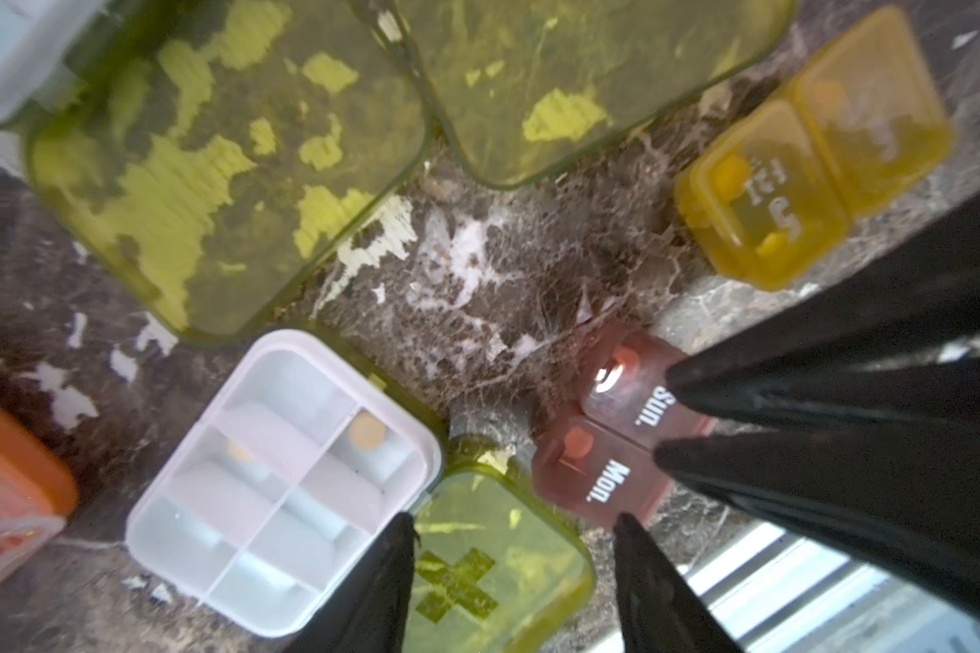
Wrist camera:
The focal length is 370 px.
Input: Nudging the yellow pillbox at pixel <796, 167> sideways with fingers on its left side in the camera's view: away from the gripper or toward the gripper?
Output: away from the gripper
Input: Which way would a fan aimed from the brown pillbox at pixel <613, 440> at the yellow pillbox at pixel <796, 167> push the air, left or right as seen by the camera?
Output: right
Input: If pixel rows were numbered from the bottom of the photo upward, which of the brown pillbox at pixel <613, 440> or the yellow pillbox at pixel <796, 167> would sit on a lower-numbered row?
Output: the brown pillbox
